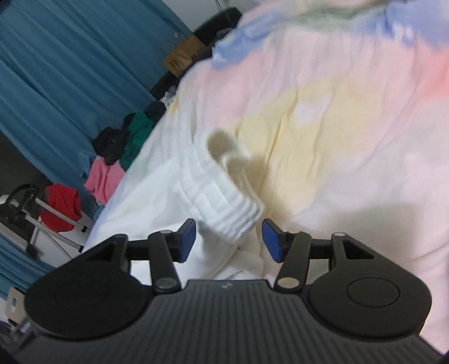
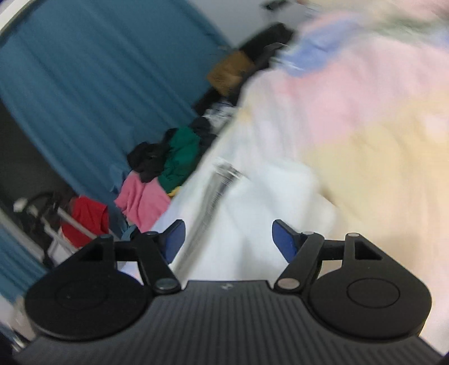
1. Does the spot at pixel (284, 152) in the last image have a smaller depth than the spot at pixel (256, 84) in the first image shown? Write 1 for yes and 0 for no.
1
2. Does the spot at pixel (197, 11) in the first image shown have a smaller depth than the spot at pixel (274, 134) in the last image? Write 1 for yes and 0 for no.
0
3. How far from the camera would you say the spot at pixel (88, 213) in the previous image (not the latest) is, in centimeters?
122.1
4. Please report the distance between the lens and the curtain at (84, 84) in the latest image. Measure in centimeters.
109.6
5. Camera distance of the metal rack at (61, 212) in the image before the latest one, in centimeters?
101.6
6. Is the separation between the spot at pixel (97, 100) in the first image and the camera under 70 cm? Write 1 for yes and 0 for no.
0
